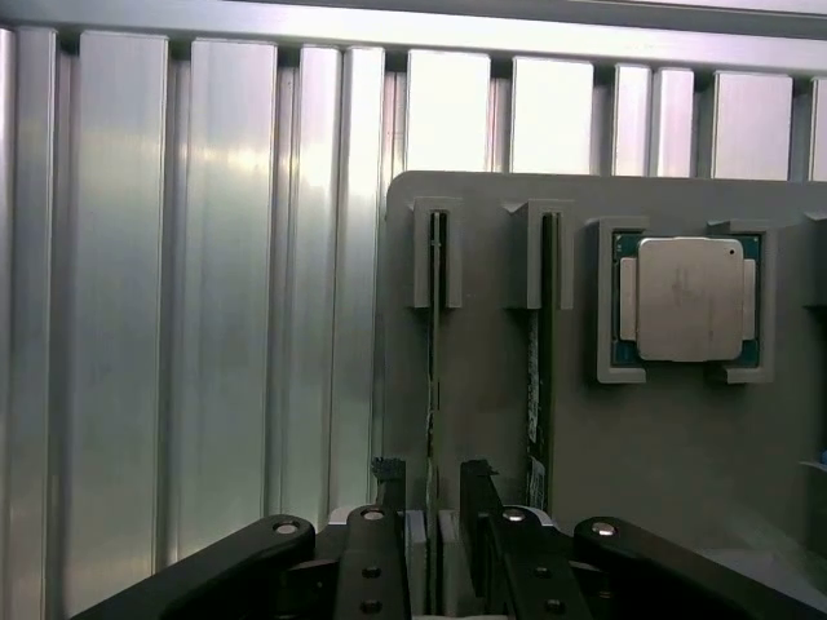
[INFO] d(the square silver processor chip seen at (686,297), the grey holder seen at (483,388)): 3.0 inches
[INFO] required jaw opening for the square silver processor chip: 1.5 inches
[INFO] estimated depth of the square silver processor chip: 6.9 inches
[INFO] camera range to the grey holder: 7.3 inches
